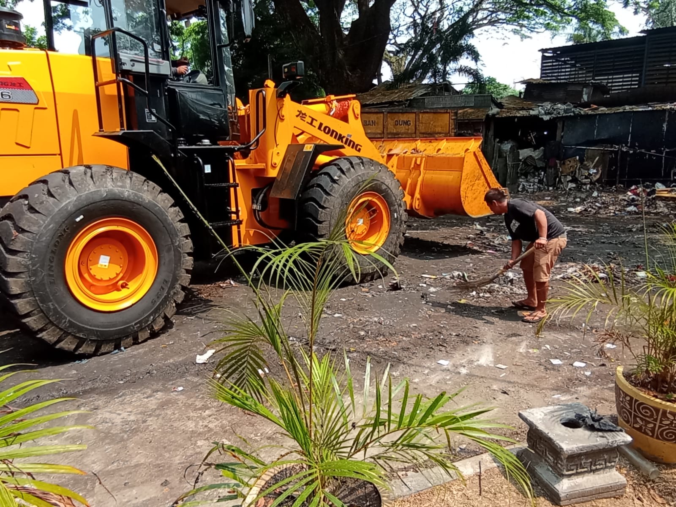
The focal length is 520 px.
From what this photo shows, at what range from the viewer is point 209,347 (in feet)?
14.0

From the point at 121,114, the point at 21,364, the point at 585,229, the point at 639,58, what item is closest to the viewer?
the point at 21,364

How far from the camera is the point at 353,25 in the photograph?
50.7ft

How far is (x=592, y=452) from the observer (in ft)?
7.92

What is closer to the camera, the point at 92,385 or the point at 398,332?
the point at 92,385

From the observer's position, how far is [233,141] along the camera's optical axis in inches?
215

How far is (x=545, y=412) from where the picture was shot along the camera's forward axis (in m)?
2.69

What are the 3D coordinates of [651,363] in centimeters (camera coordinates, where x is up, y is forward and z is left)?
(-56, 264, -159)

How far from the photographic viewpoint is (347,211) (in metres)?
1.89

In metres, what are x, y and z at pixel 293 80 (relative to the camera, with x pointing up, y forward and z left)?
(1.81, 5.43, 0.47)

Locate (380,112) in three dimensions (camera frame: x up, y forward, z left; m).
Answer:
(3.72, 13.67, -1.13)

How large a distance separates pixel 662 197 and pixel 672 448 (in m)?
11.8

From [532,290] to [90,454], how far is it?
156 inches

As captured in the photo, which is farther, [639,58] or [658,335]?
[639,58]

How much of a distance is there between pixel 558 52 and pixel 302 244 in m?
24.4

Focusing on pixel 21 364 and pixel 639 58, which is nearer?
pixel 21 364

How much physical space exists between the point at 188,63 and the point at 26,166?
6.27 ft

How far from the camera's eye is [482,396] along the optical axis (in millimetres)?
3451

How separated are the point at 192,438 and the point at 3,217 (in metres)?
2.09

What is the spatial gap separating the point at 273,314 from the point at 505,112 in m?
17.6

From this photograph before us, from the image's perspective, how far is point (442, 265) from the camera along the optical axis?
678cm

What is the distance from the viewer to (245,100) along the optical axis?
1007 centimetres

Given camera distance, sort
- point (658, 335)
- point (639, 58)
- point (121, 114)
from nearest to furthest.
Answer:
point (658, 335) < point (121, 114) < point (639, 58)
